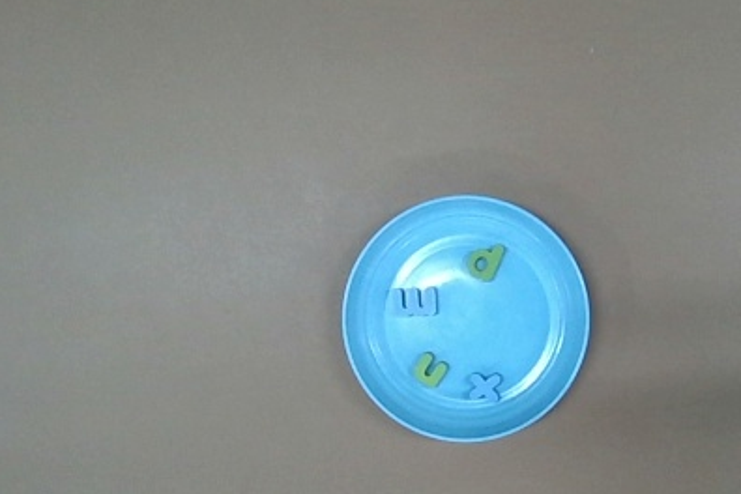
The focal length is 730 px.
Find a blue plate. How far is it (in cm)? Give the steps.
Location: (537, 320)
Endpoints: (341, 319), (590, 319)
Apparent span = 590 - 341 = 249 px
Actual span: about 20.2 cm
Depth = focal length * actual span / apparent span = 730 * 20.2 / 249 = 59.2 cm
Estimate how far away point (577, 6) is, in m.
0.60
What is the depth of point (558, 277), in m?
0.59
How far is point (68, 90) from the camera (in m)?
0.61
